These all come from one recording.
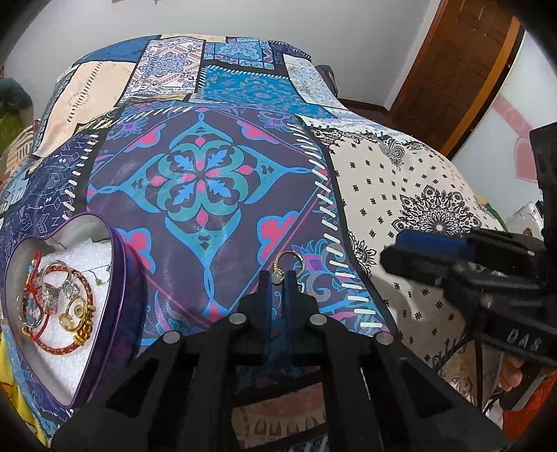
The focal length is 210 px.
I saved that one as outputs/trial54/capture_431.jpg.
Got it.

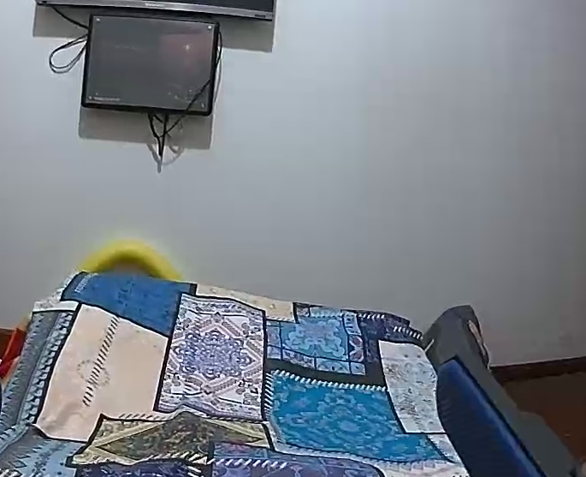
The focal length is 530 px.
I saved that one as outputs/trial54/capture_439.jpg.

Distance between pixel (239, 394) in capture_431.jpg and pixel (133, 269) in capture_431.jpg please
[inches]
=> 3 inches.
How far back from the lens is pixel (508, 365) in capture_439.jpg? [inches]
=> 83 inches.
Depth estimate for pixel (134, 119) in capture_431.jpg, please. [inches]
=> 6 inches.
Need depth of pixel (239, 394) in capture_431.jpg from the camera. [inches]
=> 3 inches.
